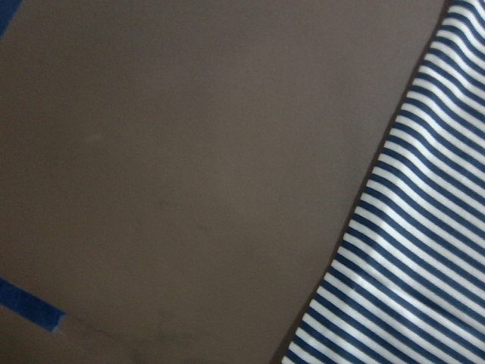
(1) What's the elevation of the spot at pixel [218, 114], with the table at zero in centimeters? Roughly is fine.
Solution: It's 0 cm up.
